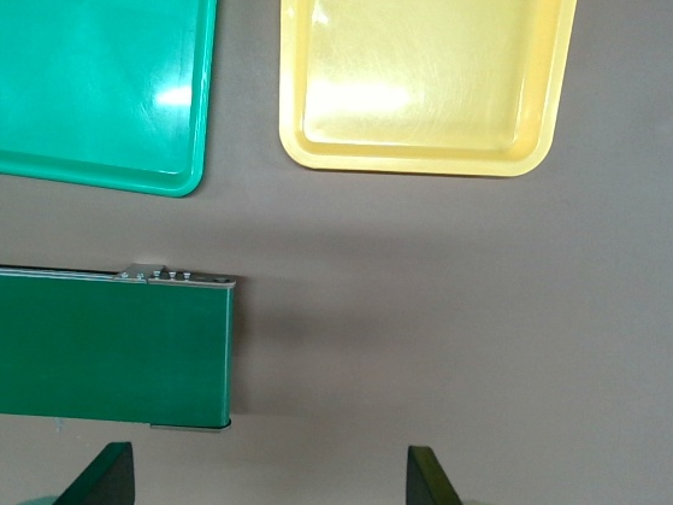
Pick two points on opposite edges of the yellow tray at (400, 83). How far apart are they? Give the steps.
Actual size ≈ 26.4 cm
Edge pixels: (281, 86), (560, 86)
Size in the image = 560 - 281 = 279 px
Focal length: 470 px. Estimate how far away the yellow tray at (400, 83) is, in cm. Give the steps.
Depth = focal length · actual size / size in the image = 470 · 26.4 / 279 = 44.5 cm
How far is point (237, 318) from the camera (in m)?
0.522
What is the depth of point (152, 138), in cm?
47.1
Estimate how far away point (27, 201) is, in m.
0.488
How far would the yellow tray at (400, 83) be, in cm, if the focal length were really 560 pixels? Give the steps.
Depth = focal length · actual size / size in the image = 560 · 26.4 / 279 = 53.0 cm
